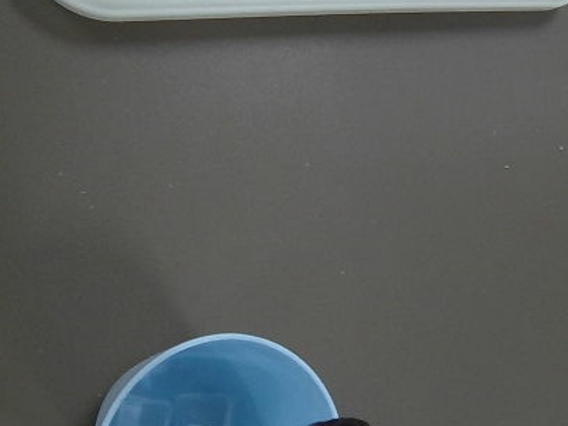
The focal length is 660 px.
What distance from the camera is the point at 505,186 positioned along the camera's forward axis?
1.138ft

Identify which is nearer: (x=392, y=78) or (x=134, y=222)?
(x=134, y=222)

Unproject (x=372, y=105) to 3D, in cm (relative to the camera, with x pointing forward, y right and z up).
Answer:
(32.3, 4.4, 5.3)

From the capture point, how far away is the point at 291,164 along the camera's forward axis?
302 millimetres

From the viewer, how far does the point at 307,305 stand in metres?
0.294

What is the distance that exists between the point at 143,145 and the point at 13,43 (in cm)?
6.3

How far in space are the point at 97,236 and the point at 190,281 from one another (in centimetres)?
4.2

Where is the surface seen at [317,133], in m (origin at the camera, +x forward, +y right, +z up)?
(0.309, 0.016, 0.037)

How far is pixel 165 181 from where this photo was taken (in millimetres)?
279

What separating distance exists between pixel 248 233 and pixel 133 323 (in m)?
0.062

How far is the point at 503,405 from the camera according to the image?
325 mm

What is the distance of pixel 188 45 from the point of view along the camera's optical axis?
29.2 cm

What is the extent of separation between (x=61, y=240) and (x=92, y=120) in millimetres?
50

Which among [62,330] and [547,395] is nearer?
[62,330]

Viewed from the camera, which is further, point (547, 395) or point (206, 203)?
point (547, 395)

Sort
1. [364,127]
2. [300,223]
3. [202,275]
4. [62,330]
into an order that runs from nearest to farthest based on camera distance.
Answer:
[62,330] < [202,275] < [300,223] < [364,127]

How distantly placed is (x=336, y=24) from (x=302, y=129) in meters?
0.057

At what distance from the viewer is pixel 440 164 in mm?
333

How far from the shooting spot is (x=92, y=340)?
0.258m

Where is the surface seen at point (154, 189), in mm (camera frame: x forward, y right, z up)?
(276, -54, 10)

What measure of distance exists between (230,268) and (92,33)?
0.113 meters

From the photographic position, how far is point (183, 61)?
0.290 m

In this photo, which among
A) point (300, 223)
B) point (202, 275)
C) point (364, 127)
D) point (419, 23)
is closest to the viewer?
point (202, 275)
